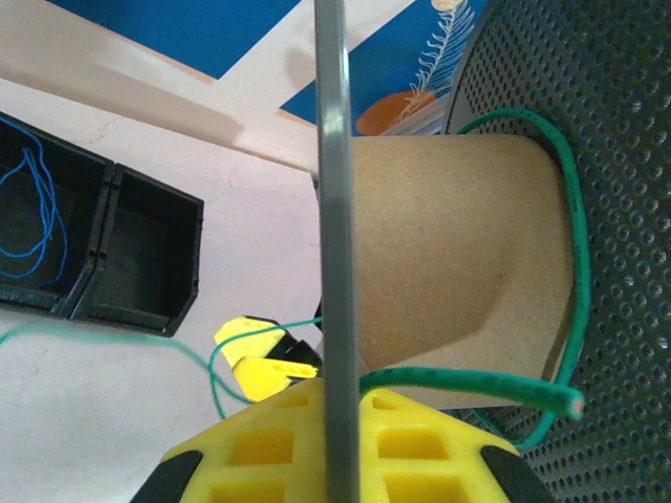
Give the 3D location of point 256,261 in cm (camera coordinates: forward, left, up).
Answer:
(71.2, 13.8, -1.8)

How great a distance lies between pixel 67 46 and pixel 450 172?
56.3cm

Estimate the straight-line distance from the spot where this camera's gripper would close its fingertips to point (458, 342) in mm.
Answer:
31

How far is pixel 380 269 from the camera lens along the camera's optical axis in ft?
0.318

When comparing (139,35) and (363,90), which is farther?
(363,90)

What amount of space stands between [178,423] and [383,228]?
50.8 cm

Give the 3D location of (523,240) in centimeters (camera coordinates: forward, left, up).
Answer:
(10.2, -4.7, 0.3)

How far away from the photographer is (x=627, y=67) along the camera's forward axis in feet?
0.289

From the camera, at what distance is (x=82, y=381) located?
0.442 meters

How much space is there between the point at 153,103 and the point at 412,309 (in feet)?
2.092

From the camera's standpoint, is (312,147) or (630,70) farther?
(312,147)

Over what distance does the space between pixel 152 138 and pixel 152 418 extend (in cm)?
40.5

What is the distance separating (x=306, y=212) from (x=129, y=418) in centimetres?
52.4

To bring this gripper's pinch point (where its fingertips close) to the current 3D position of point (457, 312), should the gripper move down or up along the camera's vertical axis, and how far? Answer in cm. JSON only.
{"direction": "up", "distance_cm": 2.0}

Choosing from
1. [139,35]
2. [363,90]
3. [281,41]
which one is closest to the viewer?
[139,35]

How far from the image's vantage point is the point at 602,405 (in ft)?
0.312

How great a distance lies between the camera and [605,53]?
0.311 feet

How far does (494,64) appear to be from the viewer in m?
0.147

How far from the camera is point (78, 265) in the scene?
1.390 feet

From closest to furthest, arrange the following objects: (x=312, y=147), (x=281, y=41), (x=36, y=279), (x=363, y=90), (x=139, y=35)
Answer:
(x=36, y=279), (x=139, y=35), (x=281, y=41), (x=363, y=90), (x=312, y=147)

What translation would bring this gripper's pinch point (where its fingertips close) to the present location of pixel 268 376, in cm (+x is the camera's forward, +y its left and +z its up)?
(19.5, 4.9, -5.3)

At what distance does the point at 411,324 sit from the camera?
98 millimetres

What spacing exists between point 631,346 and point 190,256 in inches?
19.99

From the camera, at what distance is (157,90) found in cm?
59.1

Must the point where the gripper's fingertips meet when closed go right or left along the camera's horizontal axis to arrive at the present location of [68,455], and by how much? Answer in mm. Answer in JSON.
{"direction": "left", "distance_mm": 270}

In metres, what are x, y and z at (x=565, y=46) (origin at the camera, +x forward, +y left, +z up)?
(0.109, -0.061, 0.054)

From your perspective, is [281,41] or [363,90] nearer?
[281,41]
